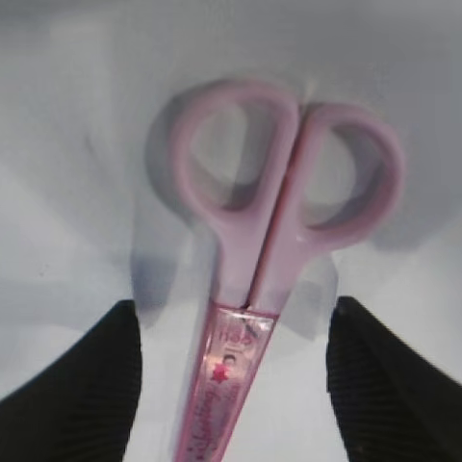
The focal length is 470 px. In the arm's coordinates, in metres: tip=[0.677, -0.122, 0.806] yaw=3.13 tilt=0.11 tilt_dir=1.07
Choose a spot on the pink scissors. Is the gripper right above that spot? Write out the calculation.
Pink scissors: at (269, 241)
Where the gripper would land: (232, 312)
Offset right in the image ~ 0.008 m
Offset up in the image ~ 0.022 m
Image right, in the arm's axes = (cos(yaw), sin(yaw)) = (cos(3.13), sin(3.13)) = (-1.000, 0.012)
Image up, in the arm's axes = (-sin(yaw), cos(yaw)) = (-0.012, -1.000)
Move = offset right * image right + offset up * image up = 0.008 * (-1.000, 0.012) + 0.022 * (-0.012, -1.000) = (-0.008, -0.022) m
New position = tip + move = (0.677, -0.122) + (-0.008, -0.022) = (0.669, -0.144) m
Distance to move = sqrt((-0.008)**2 + (-0.022)**2) = 0.023 m
Lined up (within 0.02 m)? 0.023 >= 0.02, so no
